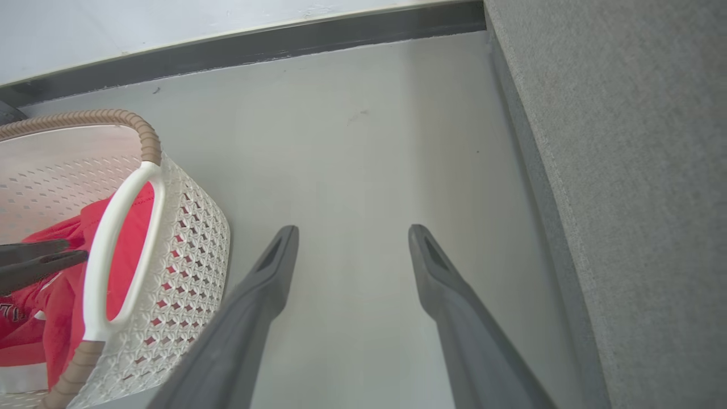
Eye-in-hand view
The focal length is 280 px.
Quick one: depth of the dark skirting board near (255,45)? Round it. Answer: That's 41 cm.
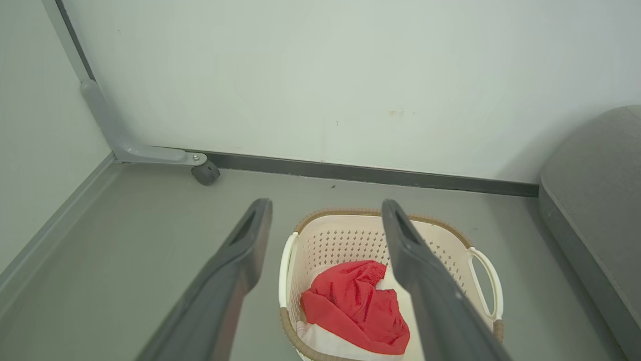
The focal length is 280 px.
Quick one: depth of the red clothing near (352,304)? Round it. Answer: That's 42 cm.
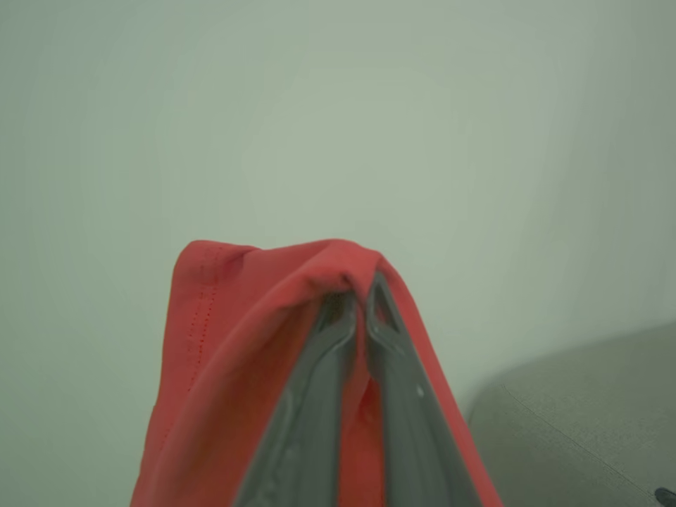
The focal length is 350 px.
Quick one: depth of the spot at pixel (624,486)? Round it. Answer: That's 40 cm.
